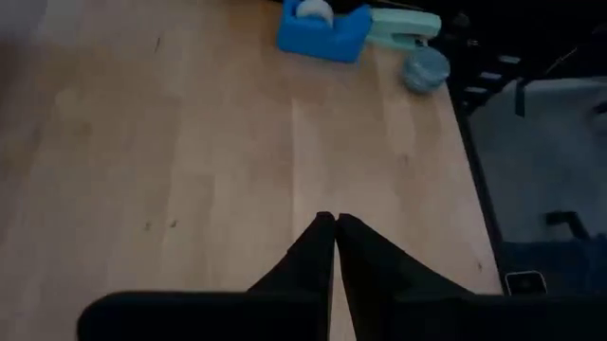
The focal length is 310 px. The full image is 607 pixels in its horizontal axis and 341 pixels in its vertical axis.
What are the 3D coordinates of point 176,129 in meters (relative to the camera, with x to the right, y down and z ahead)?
(-0.146, -0.050, 0.347)

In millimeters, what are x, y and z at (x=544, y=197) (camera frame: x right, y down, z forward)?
(1131, 113, 1436)

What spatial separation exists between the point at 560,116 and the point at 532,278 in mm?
1881

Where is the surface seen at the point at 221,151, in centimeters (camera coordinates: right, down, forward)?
(-9.5, -2.6, 34.8)

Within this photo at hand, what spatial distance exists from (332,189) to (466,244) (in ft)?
0.57

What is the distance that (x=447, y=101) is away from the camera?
0.46 meters

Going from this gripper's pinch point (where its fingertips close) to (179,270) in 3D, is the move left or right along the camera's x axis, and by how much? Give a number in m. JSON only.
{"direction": "left", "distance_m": 0.129}

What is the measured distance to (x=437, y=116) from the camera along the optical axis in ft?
1.45

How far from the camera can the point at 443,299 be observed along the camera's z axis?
0.04 m

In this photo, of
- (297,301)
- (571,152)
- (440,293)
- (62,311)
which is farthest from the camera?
(571,152)

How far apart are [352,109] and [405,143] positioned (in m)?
0.08

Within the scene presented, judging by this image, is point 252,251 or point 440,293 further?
point 252,251

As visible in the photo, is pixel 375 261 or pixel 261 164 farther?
pixel 261 164

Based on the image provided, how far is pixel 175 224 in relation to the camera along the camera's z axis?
1.000 feet

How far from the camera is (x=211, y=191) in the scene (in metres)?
0.33

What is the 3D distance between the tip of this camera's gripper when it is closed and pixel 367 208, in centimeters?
25.7

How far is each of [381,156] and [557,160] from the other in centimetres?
166.8

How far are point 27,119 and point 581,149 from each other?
7.261 ft

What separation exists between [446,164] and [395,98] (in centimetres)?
11.6

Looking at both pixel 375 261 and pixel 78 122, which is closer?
pixel 375 261

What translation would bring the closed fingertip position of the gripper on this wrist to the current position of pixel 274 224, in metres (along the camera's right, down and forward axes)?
(-0.043, 0.035, 0.217)

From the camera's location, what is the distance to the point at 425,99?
452mm

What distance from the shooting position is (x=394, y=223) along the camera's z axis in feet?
1.17

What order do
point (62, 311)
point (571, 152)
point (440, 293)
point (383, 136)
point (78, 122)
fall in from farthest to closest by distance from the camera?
point (571, 152), point (383, 136), point (78, 122), point (62, 311), point (440, 293)

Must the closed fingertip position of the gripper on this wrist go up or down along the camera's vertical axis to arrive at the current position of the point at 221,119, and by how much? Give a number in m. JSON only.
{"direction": "up", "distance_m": 0.083}

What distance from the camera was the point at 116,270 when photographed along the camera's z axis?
277 mm

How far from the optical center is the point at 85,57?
359 mm
